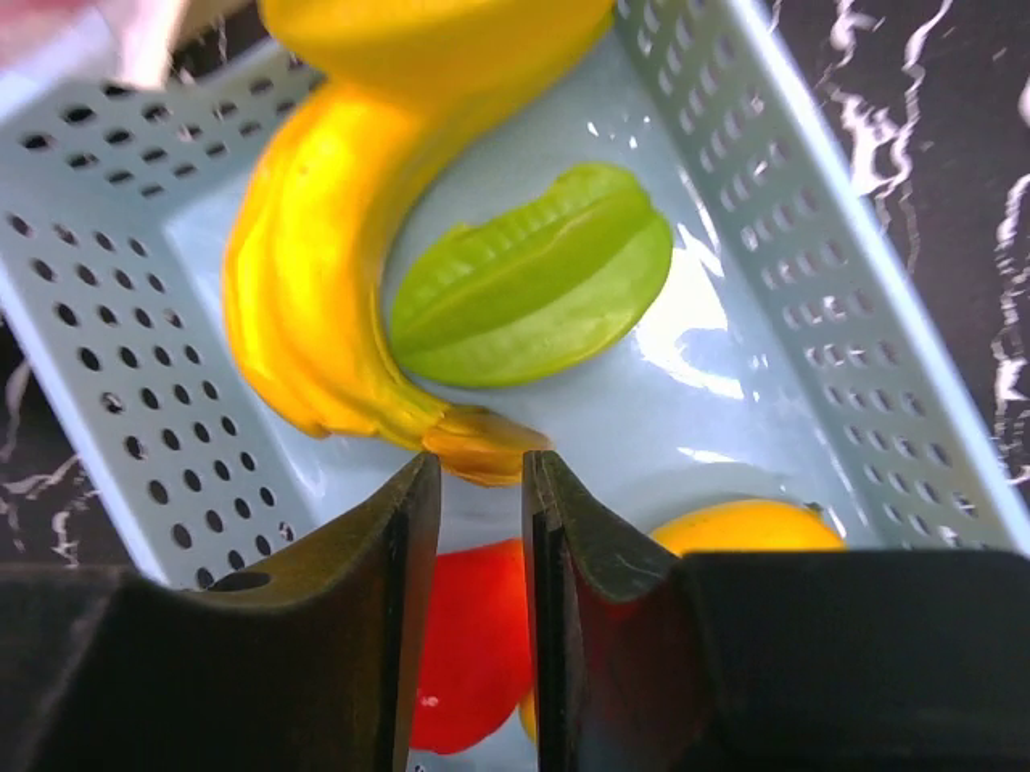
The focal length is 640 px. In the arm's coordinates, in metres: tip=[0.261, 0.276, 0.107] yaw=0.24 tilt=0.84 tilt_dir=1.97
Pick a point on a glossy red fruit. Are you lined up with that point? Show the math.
Glossy red fruit: at (477, 663)
Spot straight below the gripper: (518, 431)
Gap right in the image ~ -0.009 m
Gap up in the image ~ -0.069 m
Image right, in the arm's axes = (cos(yaw), sin(yaw)) = (cos(0.24), sin(0.24)) = (0.971, 0.238)
Image up, in the arm's axes = (-sin(yaw), cos(yaw)) = (-0.238, 0.971)
Move = gap right * image right + gap up * image up = -0.009 * (0.971, 0.238) + (-0.069) * (-0.238, 0.971) = (0.008, -0.069) m
Goal = tip + move = (0.261, 0.276) + (0.008, -0.069) = (0.269, 0.207) m
Distance to move = sqrt(0.008**2 + (-0.069)**2) = 0.069 m
Lined up (within 0.02 m)? 0.069 >= 0.02, so no
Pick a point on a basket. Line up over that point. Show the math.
Basket: at (784, 361)
Spot straight below the gripper: (518, 431)
Gap right in the image ~ 0.093 m
Gap up in the image ~ 0.024 m
Image right, in the arm's axes = (cos(yaw), sin(yaw)) = (cos(0.24), sin(0.24)) = (0.971, 0.238)
Image up, in the arm's axes = (-sin(yaw), cos(yaw)) = (-0.238, 0.971)
Move = gap right * image right + gap up * image up = 0.093 * (0.971, 0.238) + 0.024 * (-0.238, 0.971) = (0.085, 0.045) m
Goal = tip + move = (0.261, 0.276) + (0.085, 0.045) = (0.346, 0.321) m
Distance to move = sqrt(0.085**2 + 0.045**2) = 0.096 m
Lined up before moving (within 0.02 m)? 0.096 >= 0.02, so no
